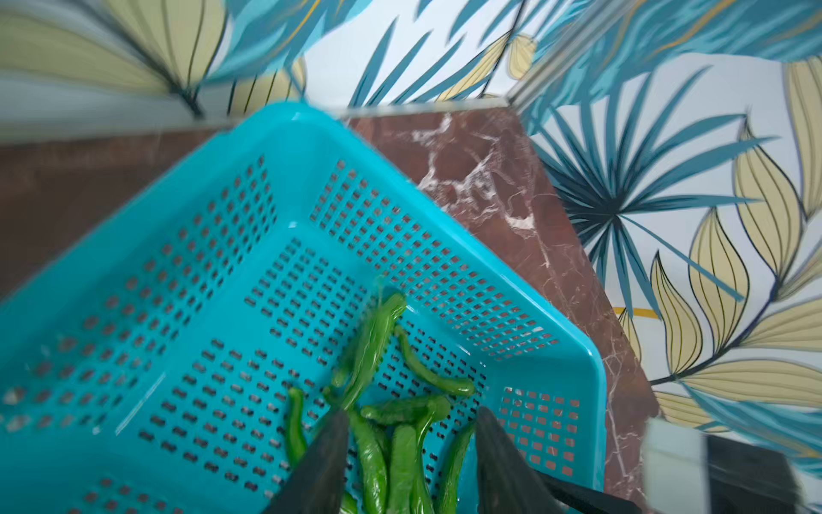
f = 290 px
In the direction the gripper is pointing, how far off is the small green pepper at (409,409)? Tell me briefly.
I'd say 0.112 meters.
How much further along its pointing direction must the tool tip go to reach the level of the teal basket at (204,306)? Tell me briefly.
0.116 meters.
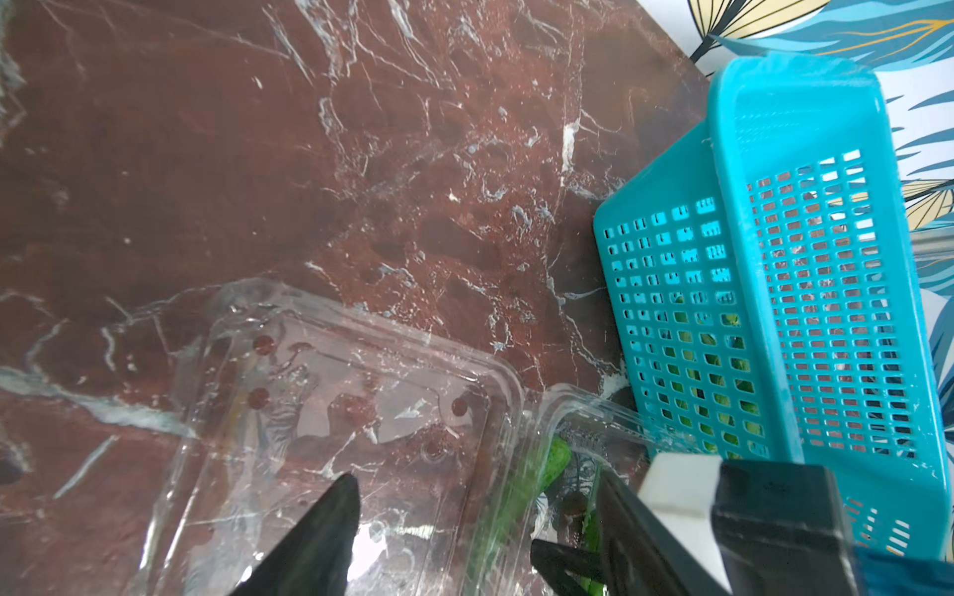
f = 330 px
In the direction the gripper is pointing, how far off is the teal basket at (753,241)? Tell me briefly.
I'd say 0.067 meters.
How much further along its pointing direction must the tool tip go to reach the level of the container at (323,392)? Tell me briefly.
0.056 meters.
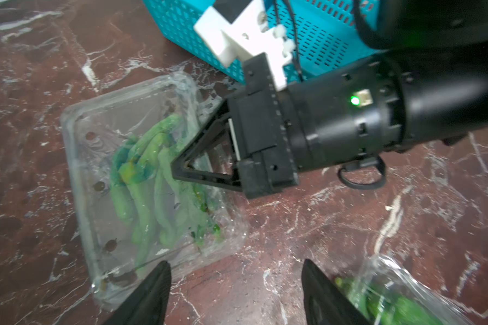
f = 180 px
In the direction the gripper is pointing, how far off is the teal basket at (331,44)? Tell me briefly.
I'd say 0.309 meters.
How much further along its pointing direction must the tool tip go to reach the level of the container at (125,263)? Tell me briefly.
0.069 meters.
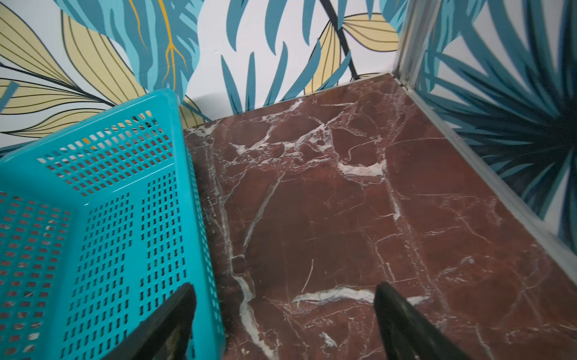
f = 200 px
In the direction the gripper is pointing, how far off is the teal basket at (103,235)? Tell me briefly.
I'd say 0.170 meters.
